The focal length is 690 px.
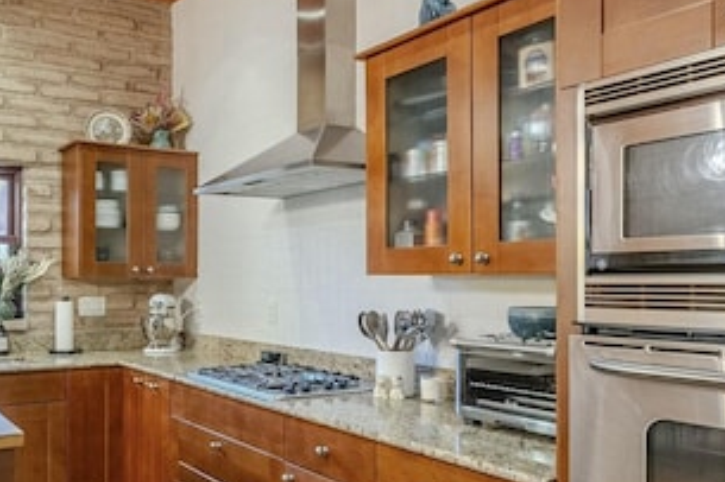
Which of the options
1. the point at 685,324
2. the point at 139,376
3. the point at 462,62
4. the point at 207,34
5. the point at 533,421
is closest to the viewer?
the point at 685,324

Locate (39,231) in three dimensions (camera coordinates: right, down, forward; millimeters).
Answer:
(-2014, -65, 3982)

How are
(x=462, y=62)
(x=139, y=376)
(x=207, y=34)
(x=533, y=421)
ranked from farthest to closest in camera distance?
(x=207, y=34) → (x=139, y=376) → (x=462, y=62) → (x=533, y=421)

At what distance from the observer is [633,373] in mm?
1514

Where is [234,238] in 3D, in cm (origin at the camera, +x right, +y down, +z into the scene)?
(-77, -1, 398)

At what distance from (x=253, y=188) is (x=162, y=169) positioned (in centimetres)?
122

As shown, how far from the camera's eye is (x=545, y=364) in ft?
6.43

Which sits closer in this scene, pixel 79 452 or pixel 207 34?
pixel 79 452

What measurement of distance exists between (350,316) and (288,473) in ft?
3.16

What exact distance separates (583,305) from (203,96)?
10.8 ft

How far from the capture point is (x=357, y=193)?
10.5 feet

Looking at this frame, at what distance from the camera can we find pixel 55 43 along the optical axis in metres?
4.12

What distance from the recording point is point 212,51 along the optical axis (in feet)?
14.0

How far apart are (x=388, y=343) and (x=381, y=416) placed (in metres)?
0.44

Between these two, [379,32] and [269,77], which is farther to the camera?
[269,77]

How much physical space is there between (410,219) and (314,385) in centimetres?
77

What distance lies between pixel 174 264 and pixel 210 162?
0.69 meters

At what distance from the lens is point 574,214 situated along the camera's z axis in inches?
64.7

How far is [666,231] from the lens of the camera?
1522 millimetres

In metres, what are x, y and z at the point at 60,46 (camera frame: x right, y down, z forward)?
(-1.92, -1.24, 4.14)

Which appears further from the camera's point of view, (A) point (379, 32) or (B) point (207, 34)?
(B) point (207, 34)

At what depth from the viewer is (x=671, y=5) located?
60.4 inches

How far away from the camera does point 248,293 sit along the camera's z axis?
3.83 m
